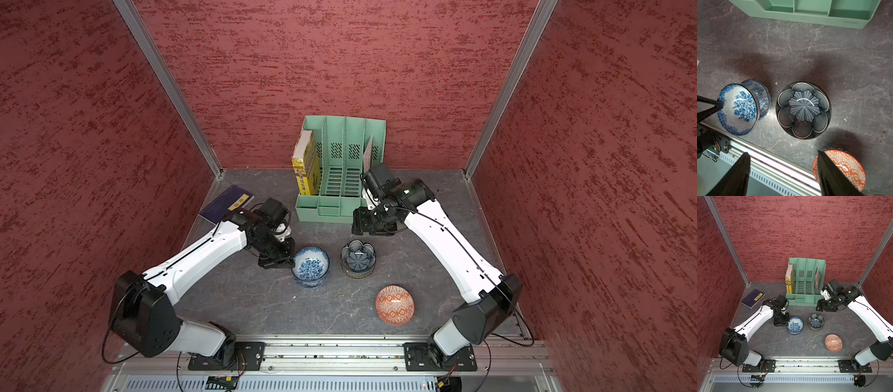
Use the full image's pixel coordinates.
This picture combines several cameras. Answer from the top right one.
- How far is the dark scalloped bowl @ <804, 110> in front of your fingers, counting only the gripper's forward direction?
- approx. 165 millimetres
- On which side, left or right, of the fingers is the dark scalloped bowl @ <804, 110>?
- right
